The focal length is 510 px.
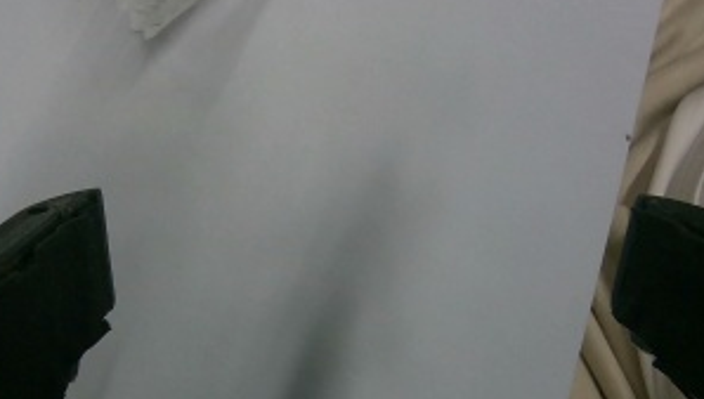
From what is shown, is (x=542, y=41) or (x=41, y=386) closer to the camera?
(x=41, y=386)

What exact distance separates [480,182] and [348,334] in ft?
0.25

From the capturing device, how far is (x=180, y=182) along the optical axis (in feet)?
0.58

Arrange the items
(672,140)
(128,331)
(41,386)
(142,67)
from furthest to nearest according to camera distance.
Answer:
(672,140), (142,67), (128,331), (41,386)

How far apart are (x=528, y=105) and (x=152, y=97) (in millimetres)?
145

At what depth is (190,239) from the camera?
0.573 ft

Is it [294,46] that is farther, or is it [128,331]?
[294,46]

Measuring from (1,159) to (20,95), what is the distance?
24 mm

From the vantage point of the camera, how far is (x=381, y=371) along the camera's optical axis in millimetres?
177

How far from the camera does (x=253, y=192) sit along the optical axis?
18.2 centimetres

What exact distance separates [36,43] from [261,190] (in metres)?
0.10

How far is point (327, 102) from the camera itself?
194mm

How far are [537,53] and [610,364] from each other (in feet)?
0.47

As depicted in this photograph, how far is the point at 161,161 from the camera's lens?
0.18 metres

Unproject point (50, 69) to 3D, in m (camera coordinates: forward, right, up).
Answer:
(0.179, -0.110, 0.048)

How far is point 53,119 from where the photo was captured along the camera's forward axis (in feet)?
0.57

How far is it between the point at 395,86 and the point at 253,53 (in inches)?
2.21

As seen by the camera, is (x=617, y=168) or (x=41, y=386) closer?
(x=41, y=386)

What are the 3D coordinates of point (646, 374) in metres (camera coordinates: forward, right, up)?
(0.232, 0.127, -0.076)

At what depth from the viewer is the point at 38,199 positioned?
16.8cm

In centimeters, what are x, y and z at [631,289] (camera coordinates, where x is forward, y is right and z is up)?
(8.8, 4.6, -1.5)

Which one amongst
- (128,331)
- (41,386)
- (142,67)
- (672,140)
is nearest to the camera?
(41,386)

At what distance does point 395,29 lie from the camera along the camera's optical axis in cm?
20.6
